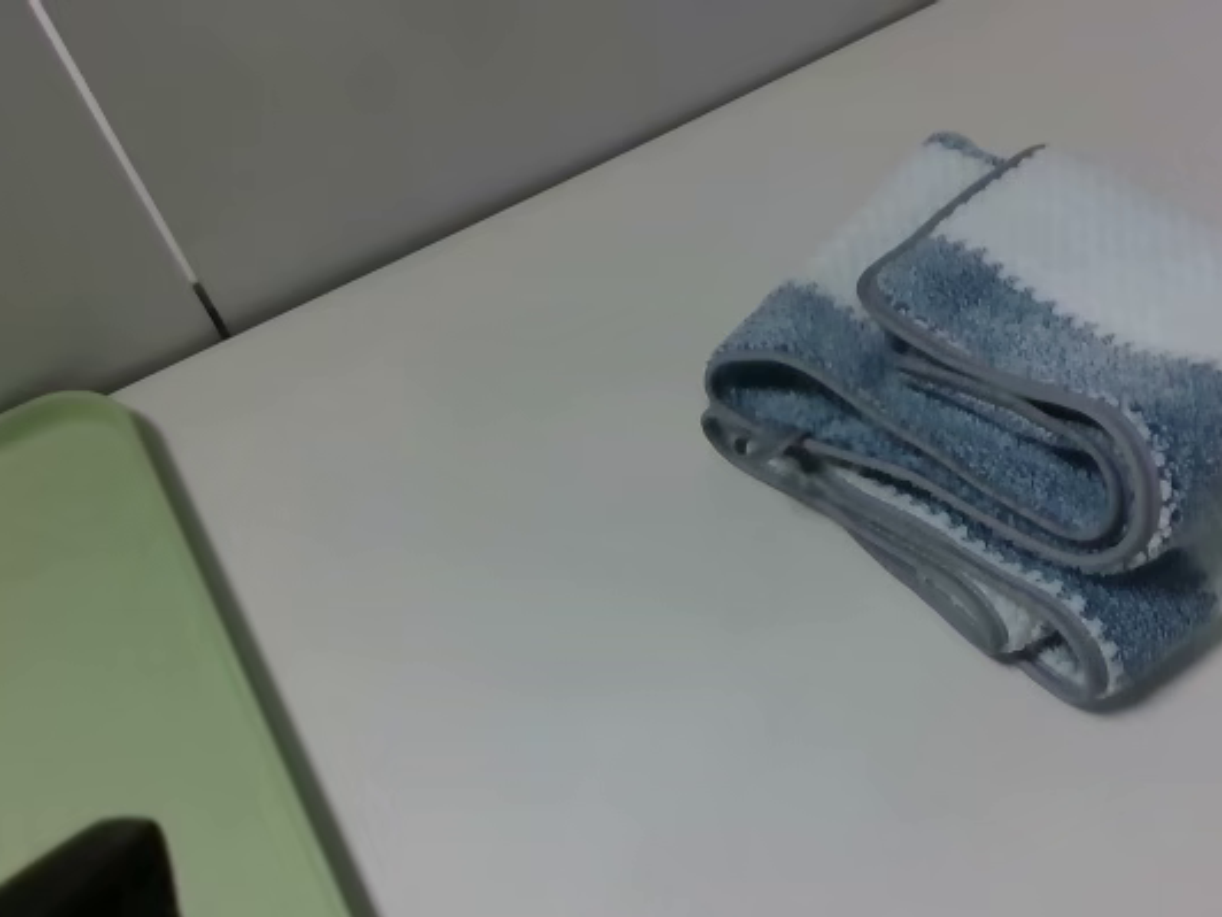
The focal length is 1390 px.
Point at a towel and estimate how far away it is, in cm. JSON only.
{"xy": [1080, 414], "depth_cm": 43.8}
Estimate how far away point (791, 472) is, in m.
0.511
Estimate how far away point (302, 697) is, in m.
0.496
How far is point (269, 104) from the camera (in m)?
0.533
